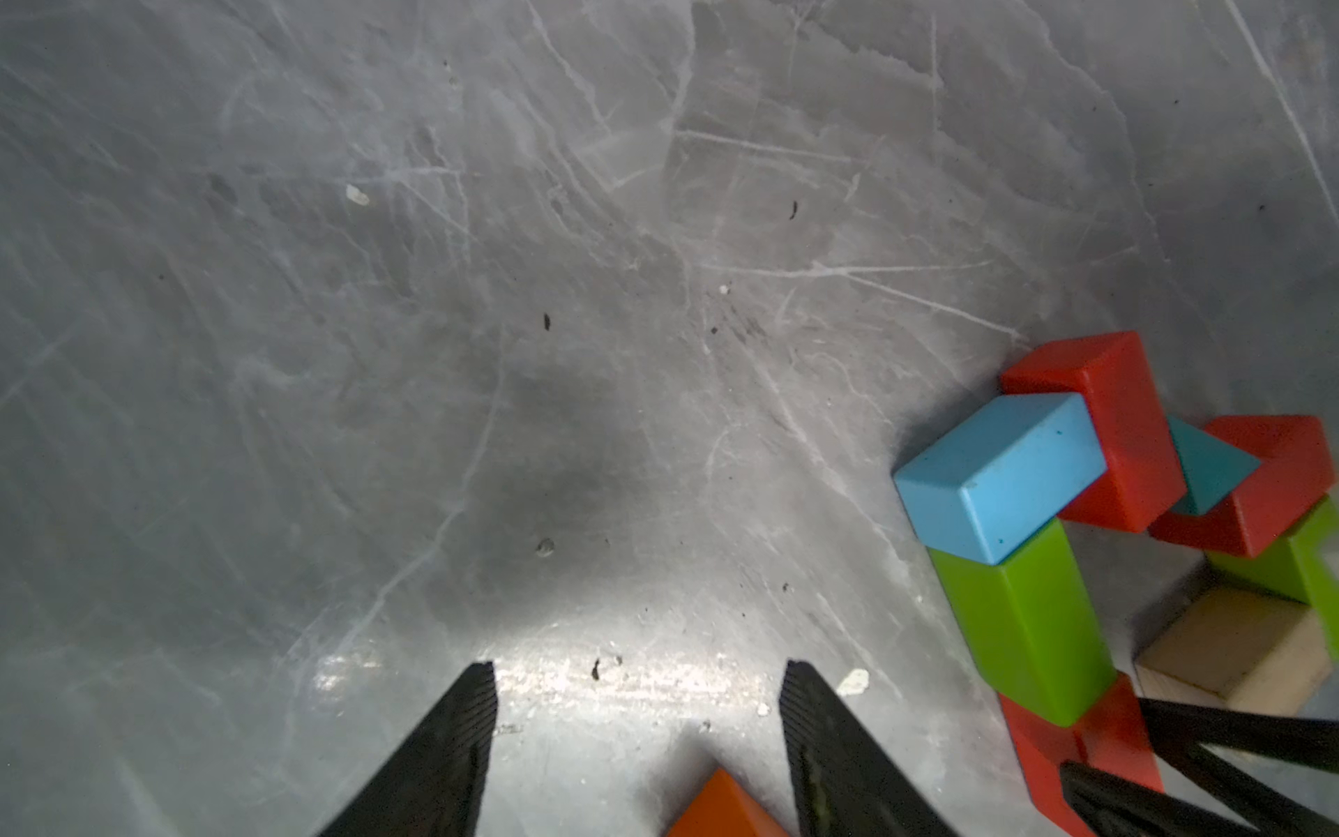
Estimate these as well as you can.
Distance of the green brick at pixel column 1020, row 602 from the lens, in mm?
149 mm
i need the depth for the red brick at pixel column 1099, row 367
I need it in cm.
15.5 cm
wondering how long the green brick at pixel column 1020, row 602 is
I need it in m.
0.059 m
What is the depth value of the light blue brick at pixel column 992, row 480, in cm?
14.6 cm
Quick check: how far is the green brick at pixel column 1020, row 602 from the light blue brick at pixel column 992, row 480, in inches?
1.5 in
